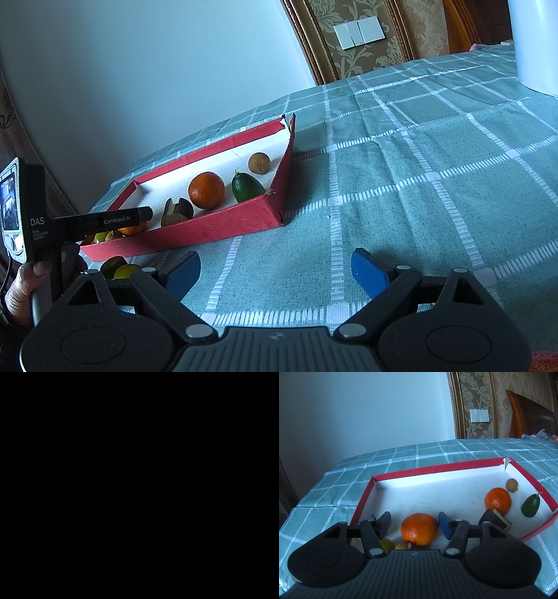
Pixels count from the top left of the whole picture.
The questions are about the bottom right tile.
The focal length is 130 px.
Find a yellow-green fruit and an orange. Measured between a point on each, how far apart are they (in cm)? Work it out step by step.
Yellow-green fruit: at (385, 544), depth ~ 13.0 cm
Orange: at (419, 529), depth ~ 13.7 cm
Gap across the image ~ 4.1 cm
Depth gap = 13.7 - 13.0 = 0.7 cm
Total distance = sqrt(gap across the image**2 + depth gap**2) = sqrt(4.1**2 + 0.7**2) = 4.2 cm
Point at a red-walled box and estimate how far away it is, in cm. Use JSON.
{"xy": [400, 474], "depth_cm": 26.9}
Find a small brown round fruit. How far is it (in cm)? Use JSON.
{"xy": [511, 485], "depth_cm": 19.2}
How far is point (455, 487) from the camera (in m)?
0.24
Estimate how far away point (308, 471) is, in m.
0.66
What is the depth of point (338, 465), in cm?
51.8
